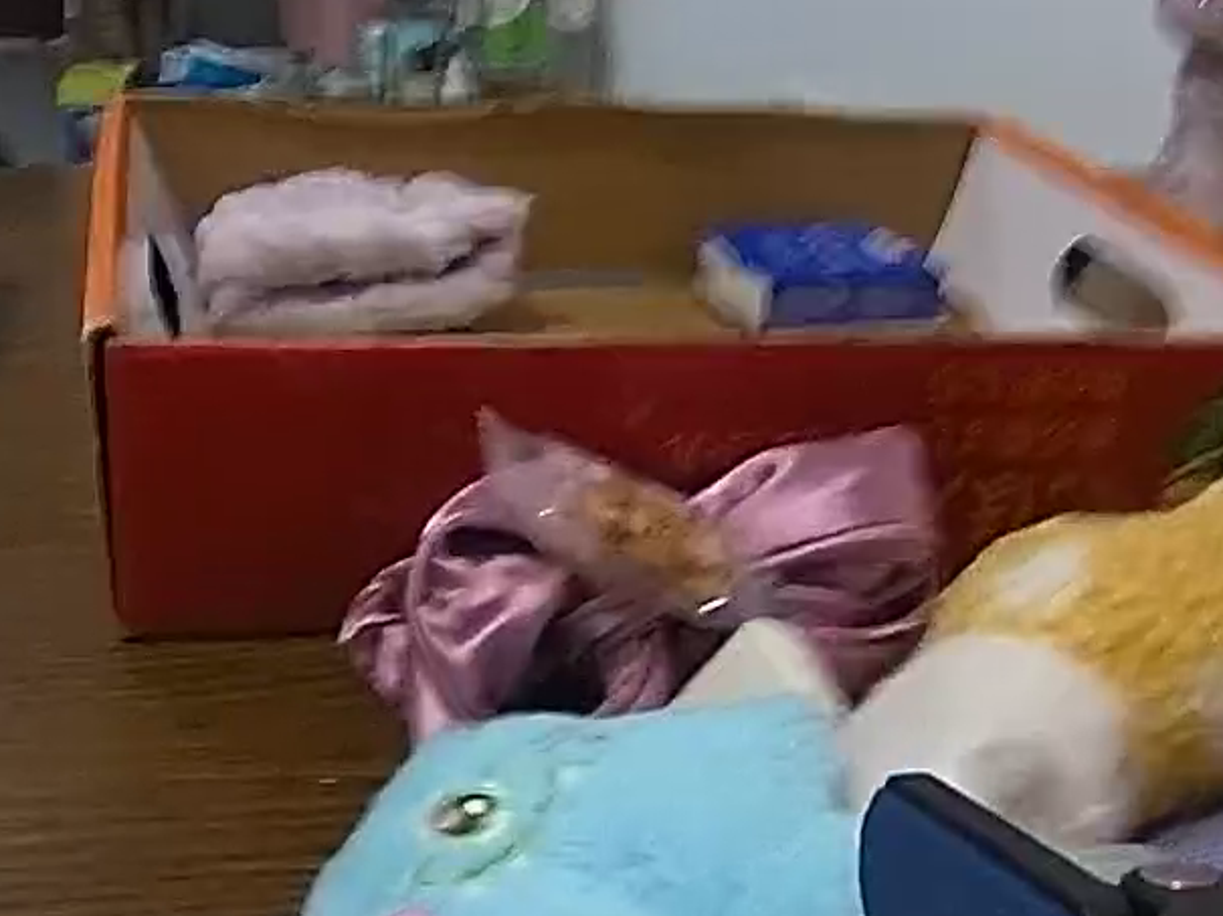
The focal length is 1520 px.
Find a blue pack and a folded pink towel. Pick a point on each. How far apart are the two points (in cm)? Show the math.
Blue pack: pixel (823, 276), depth: about 49.1 cm
Folded pink towel: pixel (358, 245), depth: about 46.5 cm
Difference across the image: about 15.4 cm
Depth difference = 49.1 - 46.5 = 2.6 cm
Straight-line distance = sqrt(difference across the image^2 + depth difference^2) = sqrt(15.4^2 + 2.6^2) = 15.6 cm
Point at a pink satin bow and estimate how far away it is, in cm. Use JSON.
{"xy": [621, 589], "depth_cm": 27.2}
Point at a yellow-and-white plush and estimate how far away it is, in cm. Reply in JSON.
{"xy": [1167, 670], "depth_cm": 22.8}
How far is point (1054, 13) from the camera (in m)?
1.17
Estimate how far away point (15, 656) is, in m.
0.31
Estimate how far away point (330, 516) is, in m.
0.31
